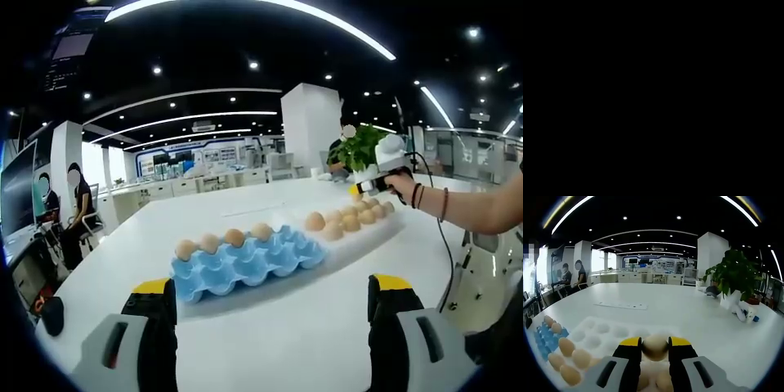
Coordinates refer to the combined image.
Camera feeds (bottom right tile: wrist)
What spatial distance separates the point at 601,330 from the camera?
7.04 inches

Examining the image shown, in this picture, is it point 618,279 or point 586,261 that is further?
point 586,261

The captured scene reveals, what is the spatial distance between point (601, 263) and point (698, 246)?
6.422m

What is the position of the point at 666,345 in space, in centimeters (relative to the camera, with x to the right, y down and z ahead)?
(1.5, 6.1, 9.7)

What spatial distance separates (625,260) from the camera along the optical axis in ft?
18.931

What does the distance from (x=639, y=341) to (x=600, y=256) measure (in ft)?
23.232

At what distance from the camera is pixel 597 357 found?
10.5cm

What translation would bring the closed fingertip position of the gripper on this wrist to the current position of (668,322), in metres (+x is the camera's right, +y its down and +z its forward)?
(0.036, 0.034, 0.165)

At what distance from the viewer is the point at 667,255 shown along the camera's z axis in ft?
17.697

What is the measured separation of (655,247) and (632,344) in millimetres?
6093

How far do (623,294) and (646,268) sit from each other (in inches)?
101.01

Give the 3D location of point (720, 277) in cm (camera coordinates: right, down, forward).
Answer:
(33.3, -9.9, 33.6)

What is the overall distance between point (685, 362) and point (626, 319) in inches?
10.83

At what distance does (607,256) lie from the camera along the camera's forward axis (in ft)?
16.874

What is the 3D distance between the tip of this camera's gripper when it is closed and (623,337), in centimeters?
9.9

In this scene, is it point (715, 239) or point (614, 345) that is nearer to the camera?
point (614, 345)

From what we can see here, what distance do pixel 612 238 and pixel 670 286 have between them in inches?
197.47

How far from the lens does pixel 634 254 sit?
18.123 feet

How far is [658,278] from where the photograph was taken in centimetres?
607.8

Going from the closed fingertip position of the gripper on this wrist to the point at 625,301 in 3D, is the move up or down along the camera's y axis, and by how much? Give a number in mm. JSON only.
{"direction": "up", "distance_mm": 30}

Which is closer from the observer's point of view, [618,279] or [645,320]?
[645,320]

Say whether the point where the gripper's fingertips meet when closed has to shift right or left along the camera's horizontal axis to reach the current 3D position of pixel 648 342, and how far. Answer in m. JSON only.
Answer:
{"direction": "left", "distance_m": 0.020}

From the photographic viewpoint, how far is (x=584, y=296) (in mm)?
483

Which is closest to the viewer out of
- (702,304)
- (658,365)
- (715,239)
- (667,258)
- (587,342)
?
(658,365)

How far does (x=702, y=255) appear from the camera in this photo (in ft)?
9.463

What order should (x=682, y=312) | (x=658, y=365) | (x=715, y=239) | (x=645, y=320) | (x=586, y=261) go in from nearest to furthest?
(x=658, y=365), (x=645, y=320), (x=682, y=312), (x=715, y=239), (x=586, y=261)

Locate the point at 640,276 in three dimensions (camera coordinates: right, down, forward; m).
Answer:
(-0.425, -0.644, 2.563)
